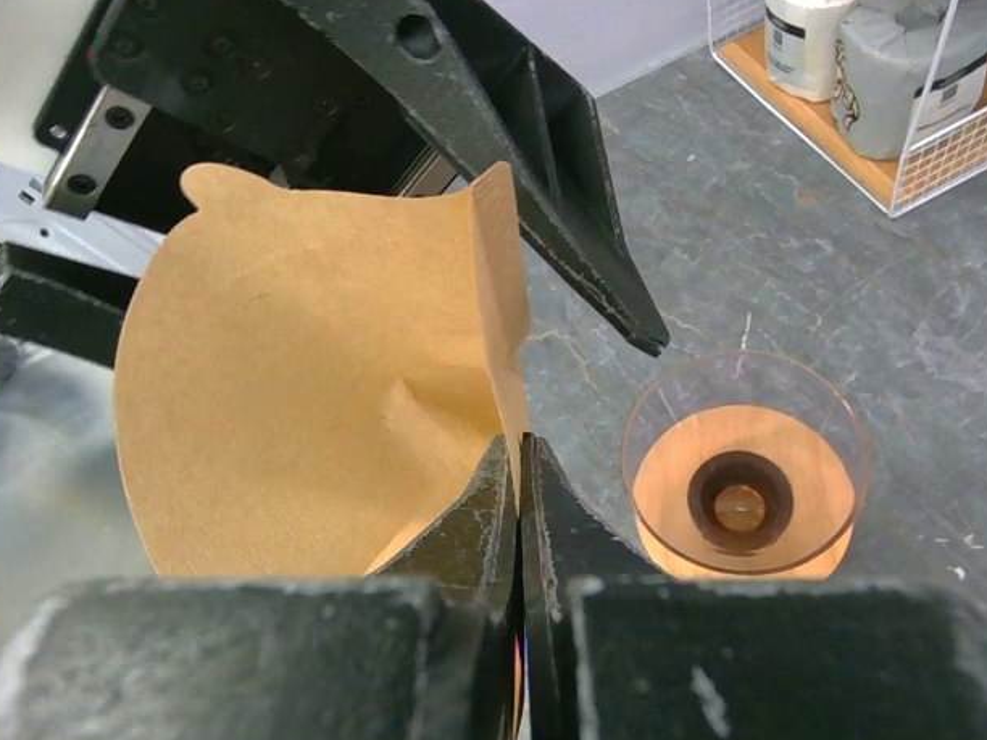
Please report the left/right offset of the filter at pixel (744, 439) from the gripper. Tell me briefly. Probably 0.130 m right.
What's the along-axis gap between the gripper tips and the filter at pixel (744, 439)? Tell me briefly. Still 0.145 m.
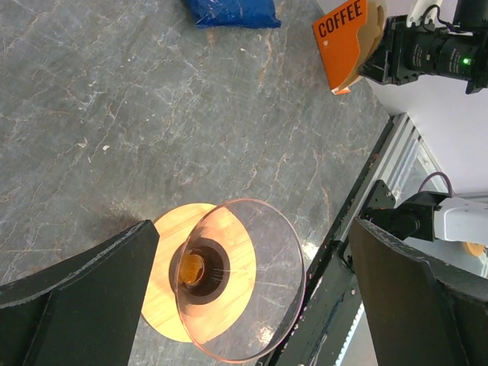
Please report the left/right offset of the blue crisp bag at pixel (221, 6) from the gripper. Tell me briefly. Probably 0.045 m left.
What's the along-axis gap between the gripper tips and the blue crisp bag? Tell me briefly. Still 0.412 m.
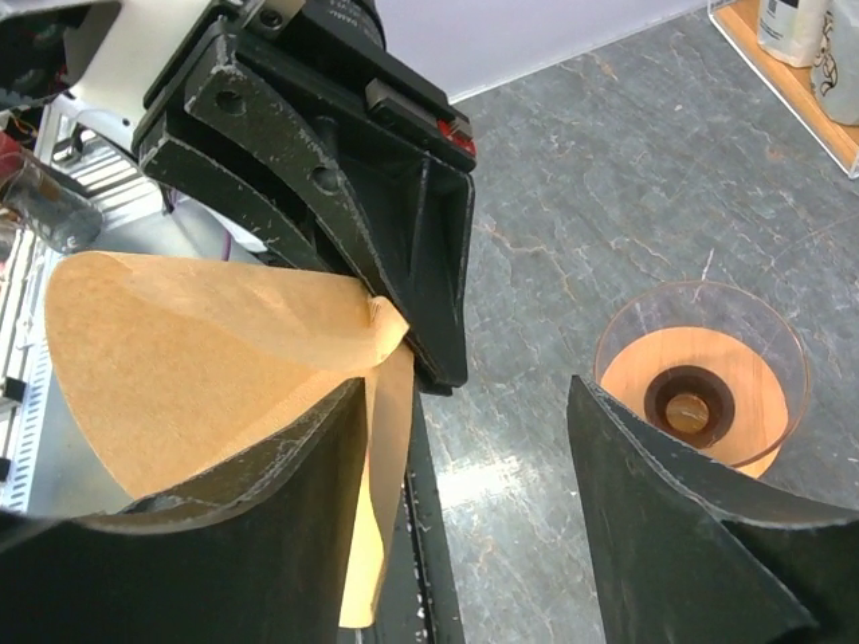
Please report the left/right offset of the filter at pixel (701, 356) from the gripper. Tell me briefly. Probably 0.160 m right.
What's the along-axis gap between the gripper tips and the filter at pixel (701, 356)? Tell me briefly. Still 0.155 m.
